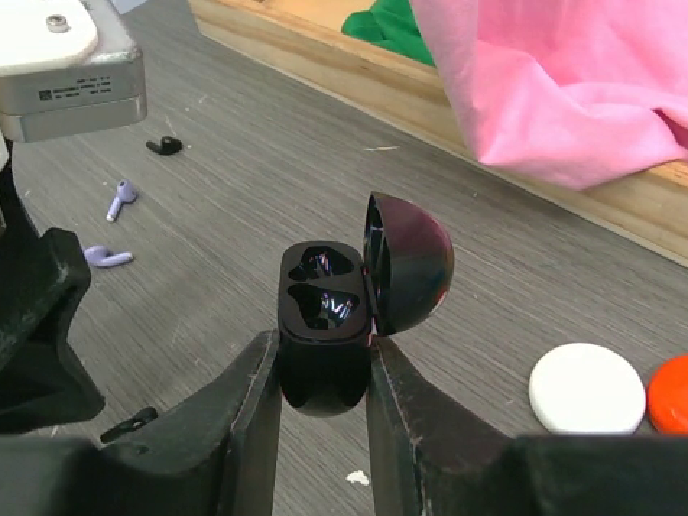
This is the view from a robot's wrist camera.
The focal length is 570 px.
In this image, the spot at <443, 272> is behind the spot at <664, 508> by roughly 8.9 centimeters.
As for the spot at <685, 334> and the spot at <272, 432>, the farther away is the spot at <685, 334>.
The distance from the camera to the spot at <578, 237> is 33.4 centimeters.
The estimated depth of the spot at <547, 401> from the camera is 25.9 centimeters.
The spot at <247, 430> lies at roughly 8.8 centimeters from the camera.
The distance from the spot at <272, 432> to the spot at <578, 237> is 26.6 centimeters.
